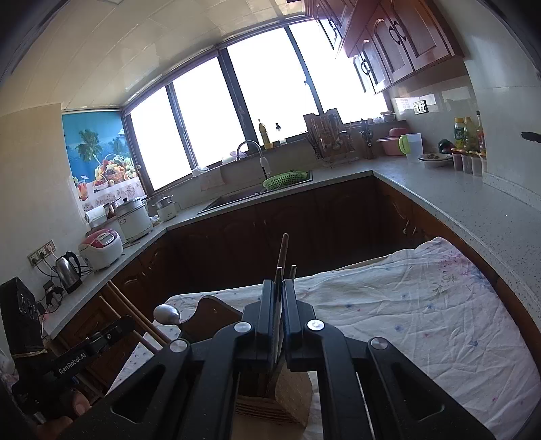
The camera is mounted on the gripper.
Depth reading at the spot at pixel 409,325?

about 0.25 meters

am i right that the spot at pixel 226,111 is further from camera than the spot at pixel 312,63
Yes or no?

yes

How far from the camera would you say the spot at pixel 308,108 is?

about 1.55 meters

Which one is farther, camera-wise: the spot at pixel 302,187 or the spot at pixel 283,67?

the spot at pixel 283,67

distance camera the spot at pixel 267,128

about 1.57 meters

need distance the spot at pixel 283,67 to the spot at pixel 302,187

about 1.25 meters

